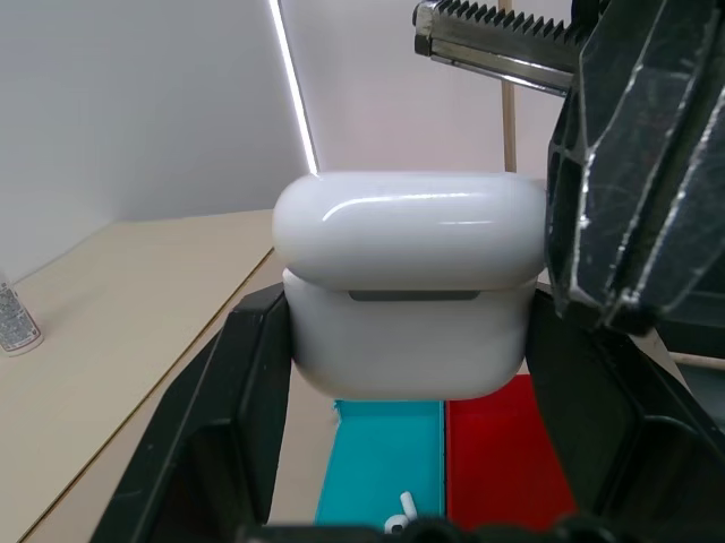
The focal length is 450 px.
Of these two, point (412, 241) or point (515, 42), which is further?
point (515, 42)

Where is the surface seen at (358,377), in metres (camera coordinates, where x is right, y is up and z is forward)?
(0.000, -0.021, 0.093)

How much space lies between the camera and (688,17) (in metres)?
0.06

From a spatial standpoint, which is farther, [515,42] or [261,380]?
[515,42]

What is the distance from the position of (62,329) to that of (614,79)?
0.56m

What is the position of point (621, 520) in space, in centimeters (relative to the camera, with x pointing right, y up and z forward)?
(3.8, -3.6, 6.5)

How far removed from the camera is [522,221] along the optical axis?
2.72 inches

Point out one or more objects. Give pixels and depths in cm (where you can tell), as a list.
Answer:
- white case (410, 284): 7.5 cm
- blue tray (380, 464)

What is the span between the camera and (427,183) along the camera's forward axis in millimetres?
72

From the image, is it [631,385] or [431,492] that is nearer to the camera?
[631,385]

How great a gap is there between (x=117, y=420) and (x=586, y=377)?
1.175ft

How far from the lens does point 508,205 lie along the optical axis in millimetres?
70

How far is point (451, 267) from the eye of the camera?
7.1 centimetres

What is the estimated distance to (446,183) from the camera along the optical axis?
0.235 feet

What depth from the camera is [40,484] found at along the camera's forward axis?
0.959 ft

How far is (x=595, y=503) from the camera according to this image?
0.07 meters

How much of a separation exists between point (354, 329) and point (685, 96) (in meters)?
0.06

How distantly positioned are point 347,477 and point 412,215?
22.7 centimetres
